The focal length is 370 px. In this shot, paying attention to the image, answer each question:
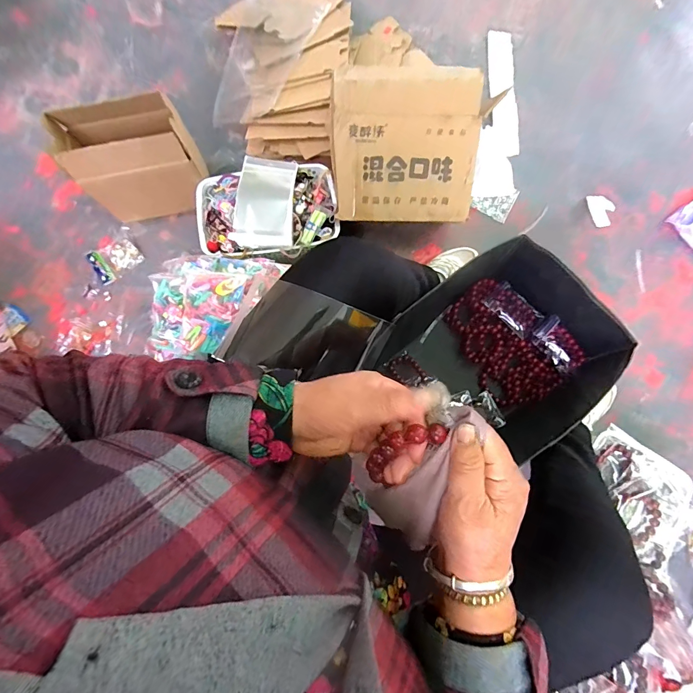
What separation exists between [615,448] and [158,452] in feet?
2.54

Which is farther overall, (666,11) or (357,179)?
(666,11)

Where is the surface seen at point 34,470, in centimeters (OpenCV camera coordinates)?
(-15.6, 6.2, 18.4)

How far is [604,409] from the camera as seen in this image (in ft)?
2.43

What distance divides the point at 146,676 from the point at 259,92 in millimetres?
1035

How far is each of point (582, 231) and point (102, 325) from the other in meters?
1.18

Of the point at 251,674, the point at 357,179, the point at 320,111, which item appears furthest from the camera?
the point at 320,111

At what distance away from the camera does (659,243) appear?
89.8 cm

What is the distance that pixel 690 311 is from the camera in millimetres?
853

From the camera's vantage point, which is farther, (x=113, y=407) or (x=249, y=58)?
(x=249, y=58)

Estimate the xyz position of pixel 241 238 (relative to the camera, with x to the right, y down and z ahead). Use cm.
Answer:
(-21.7, -22.2, 76.3)

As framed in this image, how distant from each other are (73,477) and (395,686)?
215 mm

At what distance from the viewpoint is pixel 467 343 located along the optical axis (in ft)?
2.64

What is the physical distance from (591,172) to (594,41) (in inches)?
15.43

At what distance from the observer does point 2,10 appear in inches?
41.01

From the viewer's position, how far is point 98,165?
70.7 centimetres

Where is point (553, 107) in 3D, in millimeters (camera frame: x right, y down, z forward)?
(545, -630, 971)

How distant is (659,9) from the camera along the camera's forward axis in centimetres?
105.8

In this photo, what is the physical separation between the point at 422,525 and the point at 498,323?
2.051ft

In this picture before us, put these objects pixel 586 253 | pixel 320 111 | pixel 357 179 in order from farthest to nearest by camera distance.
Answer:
pixel 586 253
pixel 320 111
pixel 357 179

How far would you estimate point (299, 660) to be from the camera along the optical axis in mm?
176

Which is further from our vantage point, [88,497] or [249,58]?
[249,58]

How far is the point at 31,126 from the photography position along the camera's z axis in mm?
948
